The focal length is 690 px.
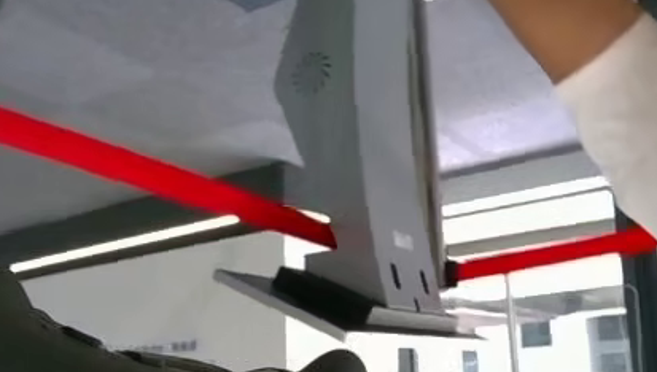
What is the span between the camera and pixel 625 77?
1.917 ft

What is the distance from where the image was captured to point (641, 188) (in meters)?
0.615

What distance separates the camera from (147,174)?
1012mm

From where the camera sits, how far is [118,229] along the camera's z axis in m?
3.476

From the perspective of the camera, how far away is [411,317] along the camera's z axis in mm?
1231

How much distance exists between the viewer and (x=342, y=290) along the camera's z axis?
1214 mm

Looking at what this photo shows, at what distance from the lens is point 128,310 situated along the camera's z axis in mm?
3566

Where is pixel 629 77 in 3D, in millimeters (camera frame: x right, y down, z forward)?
(267, -98, 584)

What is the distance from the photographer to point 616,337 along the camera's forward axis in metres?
3.385

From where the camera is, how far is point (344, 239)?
124.6 cm
